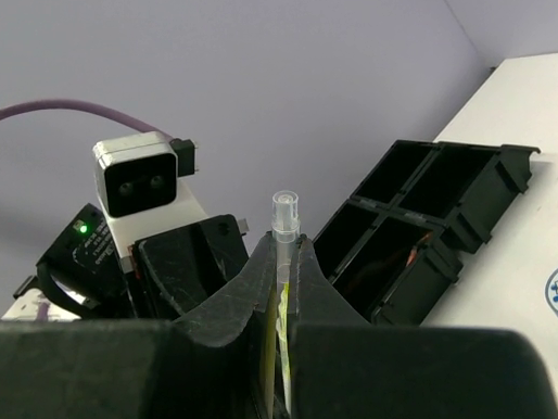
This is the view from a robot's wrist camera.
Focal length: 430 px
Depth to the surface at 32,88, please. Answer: ~63.6 centimetres.
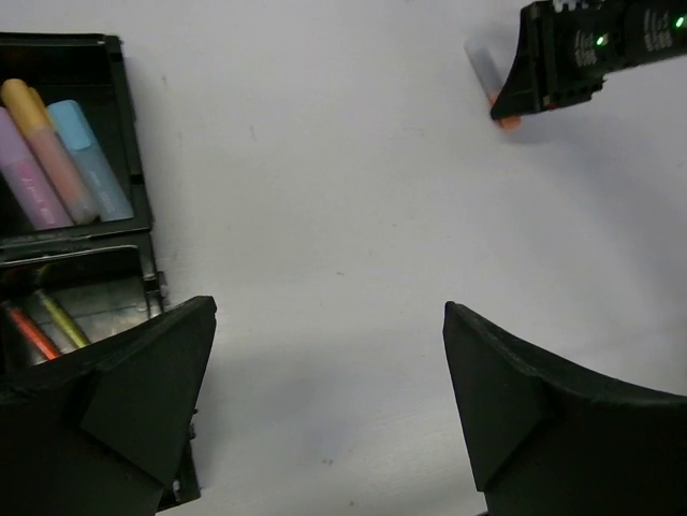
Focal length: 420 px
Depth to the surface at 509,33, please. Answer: ~53.5 centimetres.
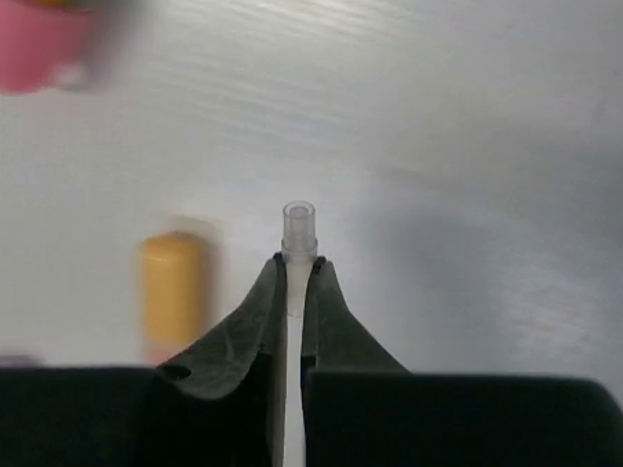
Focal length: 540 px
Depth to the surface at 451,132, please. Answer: ~17.2 centimetres.
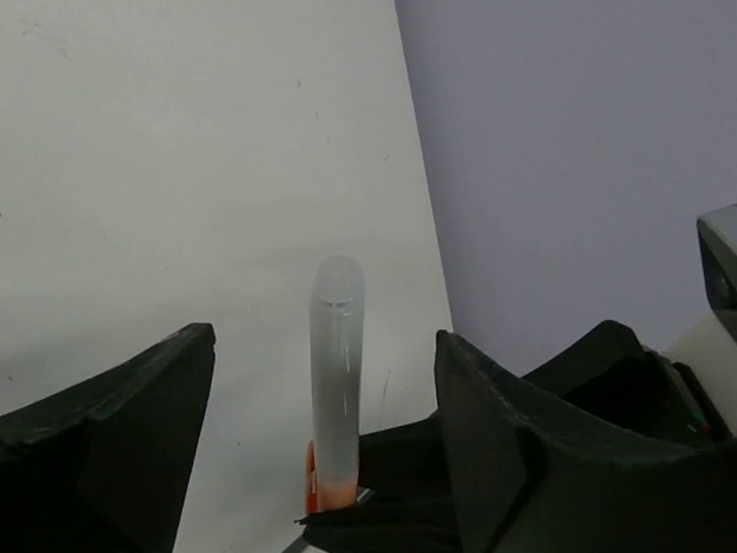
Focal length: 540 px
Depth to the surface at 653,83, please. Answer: ~68.6 centimetres.
